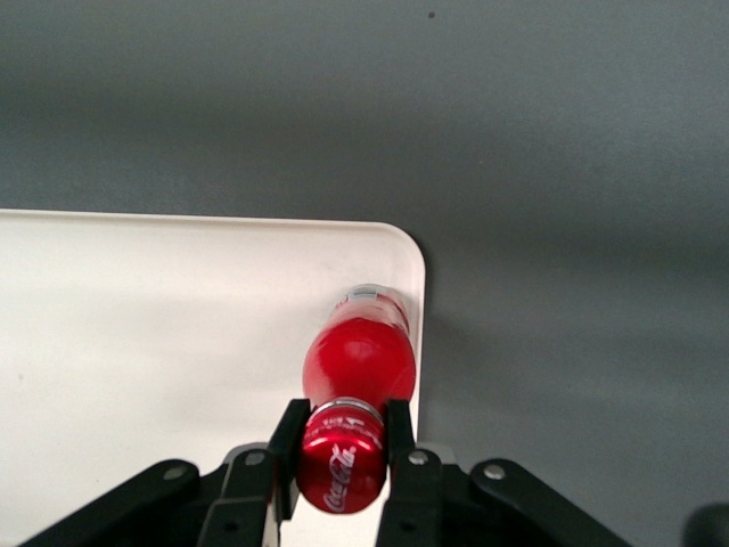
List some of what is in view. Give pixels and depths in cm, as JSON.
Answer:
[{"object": "coke bottle", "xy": [357, 358], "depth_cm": 17.0}, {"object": "tray", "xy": [172, 342], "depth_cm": 32.7}]

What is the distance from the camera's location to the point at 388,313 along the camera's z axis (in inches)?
8.95

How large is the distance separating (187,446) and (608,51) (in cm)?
41.5

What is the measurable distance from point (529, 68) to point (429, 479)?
0.294 m

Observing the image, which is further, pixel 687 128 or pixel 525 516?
pixel 687 128

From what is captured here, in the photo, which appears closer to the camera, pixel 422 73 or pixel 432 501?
pixel 432 501

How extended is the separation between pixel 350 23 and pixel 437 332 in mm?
227

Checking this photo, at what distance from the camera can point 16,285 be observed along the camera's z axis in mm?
333

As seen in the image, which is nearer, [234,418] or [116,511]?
[116,511]

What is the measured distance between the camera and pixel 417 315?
0.312 metres

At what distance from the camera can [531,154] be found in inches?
12.02

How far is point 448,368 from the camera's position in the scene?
0.316m

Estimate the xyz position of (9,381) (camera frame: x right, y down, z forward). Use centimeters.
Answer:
(-27.7, 8.3, 33.5)

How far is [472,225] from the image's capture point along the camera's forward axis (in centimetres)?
31.3

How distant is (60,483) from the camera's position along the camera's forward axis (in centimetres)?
33.5

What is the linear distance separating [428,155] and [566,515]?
260 mm

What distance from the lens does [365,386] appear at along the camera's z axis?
0.159 m

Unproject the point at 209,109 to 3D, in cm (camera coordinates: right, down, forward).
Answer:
(-11.6, -11.9, 31.5)
